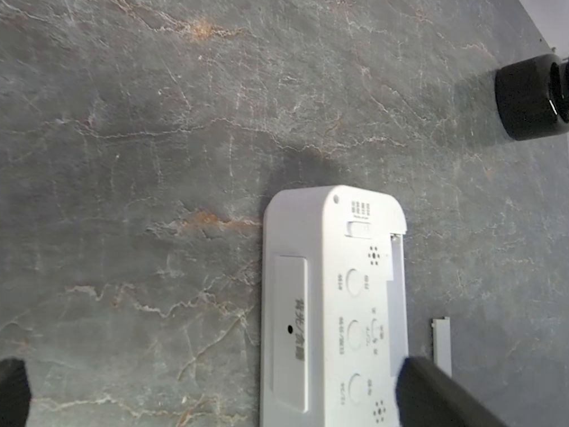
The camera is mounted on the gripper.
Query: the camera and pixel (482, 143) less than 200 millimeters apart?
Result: no
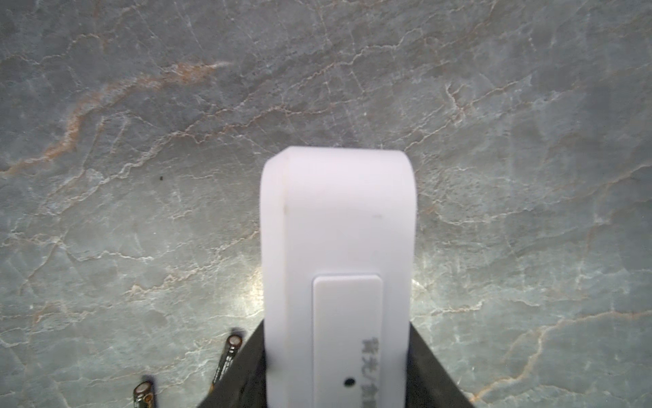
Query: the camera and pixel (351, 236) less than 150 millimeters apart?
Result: yes
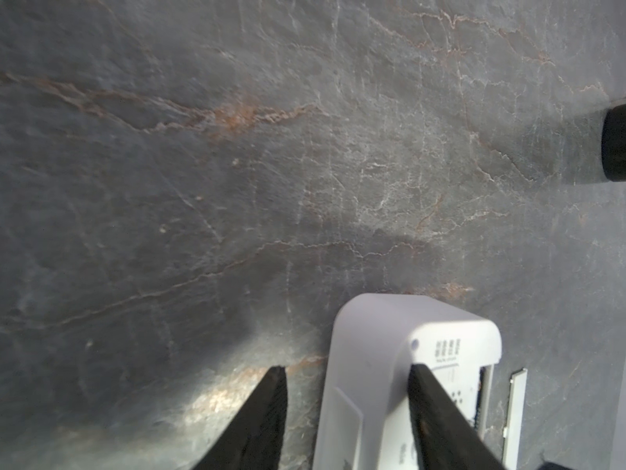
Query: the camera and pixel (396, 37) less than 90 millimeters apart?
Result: no
